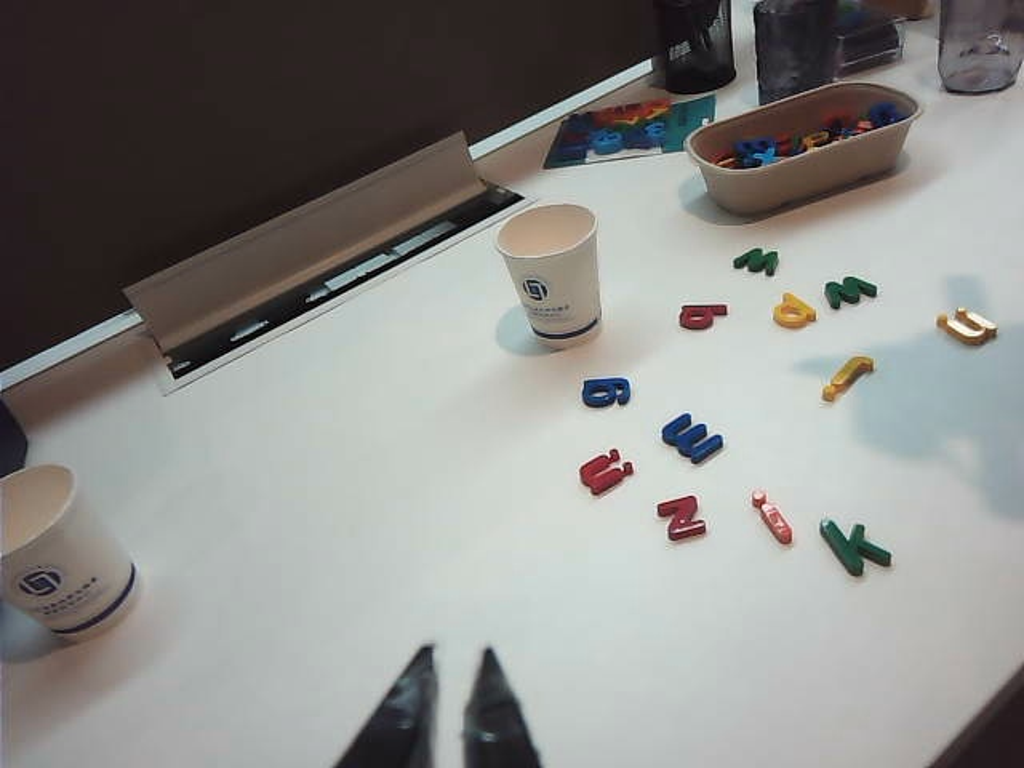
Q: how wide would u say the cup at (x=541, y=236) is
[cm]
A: 5.9 cm.
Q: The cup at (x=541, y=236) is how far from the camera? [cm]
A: 53.2 cm.
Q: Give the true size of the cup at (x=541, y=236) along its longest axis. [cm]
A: 10.3 cm.
